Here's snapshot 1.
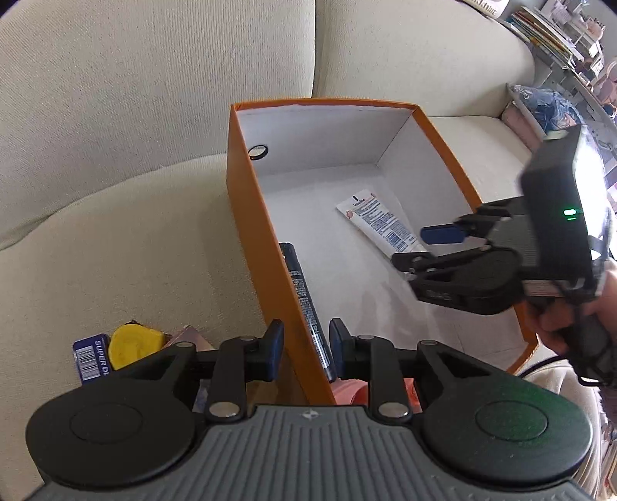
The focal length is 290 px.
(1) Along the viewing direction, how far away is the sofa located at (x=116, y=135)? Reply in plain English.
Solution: That's 25.3 centimeters.
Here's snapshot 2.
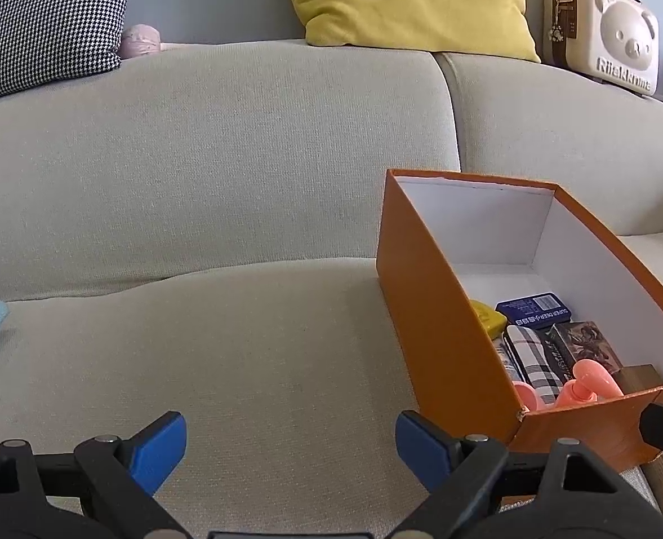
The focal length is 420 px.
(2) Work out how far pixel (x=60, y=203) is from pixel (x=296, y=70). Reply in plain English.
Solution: Around 33.4 centimeters.
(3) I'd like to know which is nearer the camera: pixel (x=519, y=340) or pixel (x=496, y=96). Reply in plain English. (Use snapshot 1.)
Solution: Pixel (x=519, y=340) is closest.
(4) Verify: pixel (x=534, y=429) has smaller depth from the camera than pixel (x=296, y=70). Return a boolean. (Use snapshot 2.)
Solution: true
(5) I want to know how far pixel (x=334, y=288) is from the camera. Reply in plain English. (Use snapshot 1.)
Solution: That's 27.8 centimeters.
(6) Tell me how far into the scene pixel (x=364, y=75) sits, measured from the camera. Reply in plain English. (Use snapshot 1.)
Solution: Close to 36.9 centimeters.
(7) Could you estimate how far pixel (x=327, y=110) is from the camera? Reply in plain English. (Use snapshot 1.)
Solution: Maybe 23.7 centimeters.
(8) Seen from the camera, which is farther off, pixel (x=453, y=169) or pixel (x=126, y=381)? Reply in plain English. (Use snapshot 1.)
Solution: I think pixel (x=453, y=169).
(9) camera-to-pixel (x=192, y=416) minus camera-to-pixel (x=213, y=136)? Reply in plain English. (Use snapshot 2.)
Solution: Just about -16.3 centimeters.
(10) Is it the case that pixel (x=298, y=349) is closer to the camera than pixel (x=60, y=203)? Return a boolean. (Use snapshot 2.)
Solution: true
